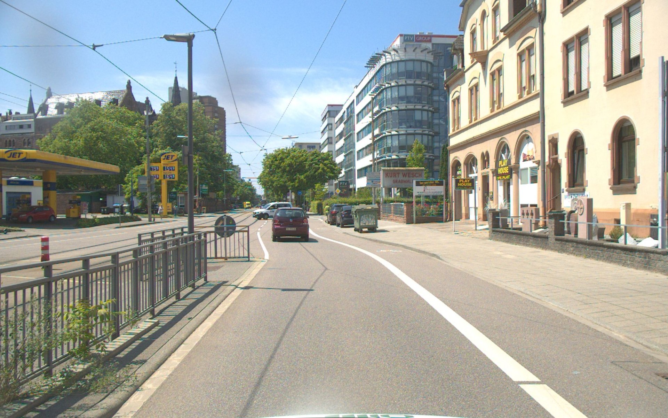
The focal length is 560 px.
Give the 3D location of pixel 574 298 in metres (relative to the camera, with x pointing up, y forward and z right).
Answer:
(-1.39, 8.85, 3.70)

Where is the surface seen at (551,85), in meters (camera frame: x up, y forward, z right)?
(4.67, 23.00, 8.67)

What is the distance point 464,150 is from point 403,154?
128ft

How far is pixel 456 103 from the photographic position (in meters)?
37.5

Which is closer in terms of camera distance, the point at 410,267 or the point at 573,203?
the point at 410,267

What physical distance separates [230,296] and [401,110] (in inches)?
2658

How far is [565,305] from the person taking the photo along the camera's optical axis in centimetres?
863

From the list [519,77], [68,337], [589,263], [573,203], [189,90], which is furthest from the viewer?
[519,77]

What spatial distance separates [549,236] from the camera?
53.9ft

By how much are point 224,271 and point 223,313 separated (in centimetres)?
491

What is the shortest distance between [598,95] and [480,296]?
12.9 m

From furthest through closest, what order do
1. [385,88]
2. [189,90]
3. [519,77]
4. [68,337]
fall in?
[385,88] → [519,77] → [189,90] → [68,337]

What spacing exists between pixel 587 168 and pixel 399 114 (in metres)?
60.0

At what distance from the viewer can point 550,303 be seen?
29.1ft

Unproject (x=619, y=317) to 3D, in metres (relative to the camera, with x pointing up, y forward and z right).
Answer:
(-1.43, 7.56, 3.78)

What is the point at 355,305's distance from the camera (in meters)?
8.48

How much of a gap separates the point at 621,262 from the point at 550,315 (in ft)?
19.2

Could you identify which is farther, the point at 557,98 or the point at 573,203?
the point at 557,98

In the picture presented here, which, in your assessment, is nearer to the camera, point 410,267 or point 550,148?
point 410,267

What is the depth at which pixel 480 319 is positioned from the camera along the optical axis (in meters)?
7.49

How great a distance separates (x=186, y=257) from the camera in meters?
9.61

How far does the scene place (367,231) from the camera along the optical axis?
3116 cm

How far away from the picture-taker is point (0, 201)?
5748cm
